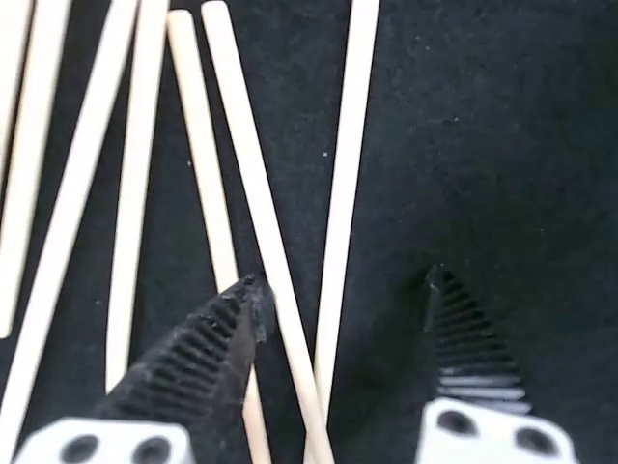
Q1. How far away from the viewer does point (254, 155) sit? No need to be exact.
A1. 4 inches

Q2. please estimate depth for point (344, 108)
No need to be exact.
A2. 4 inches

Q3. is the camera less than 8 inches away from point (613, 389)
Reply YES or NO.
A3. YES

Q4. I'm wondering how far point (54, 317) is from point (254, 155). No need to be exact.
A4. 3 inches

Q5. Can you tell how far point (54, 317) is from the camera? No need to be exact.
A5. 5 inches

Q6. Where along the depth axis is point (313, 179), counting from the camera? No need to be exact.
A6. 4 inches

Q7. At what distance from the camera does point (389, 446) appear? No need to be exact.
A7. 6 inches

